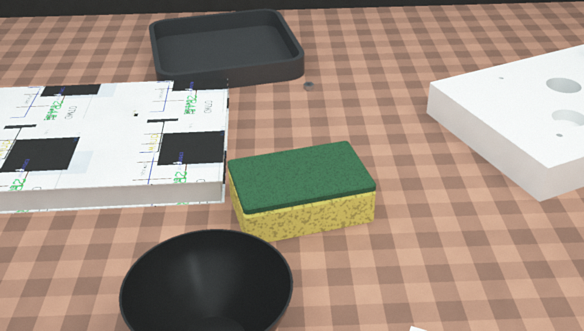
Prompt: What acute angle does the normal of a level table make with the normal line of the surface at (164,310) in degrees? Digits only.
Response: 55

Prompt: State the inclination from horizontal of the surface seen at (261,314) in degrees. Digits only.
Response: 54

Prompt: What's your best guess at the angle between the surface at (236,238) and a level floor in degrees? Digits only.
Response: 77

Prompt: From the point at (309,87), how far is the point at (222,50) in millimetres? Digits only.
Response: 131

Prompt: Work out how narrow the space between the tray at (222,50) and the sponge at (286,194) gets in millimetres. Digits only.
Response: 172

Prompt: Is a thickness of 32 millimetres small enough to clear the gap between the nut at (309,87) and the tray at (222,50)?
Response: nope

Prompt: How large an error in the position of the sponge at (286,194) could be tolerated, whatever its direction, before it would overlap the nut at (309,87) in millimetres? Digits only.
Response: 147

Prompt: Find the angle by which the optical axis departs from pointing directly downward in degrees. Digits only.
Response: 55

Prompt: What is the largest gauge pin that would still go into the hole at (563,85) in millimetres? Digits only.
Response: 30

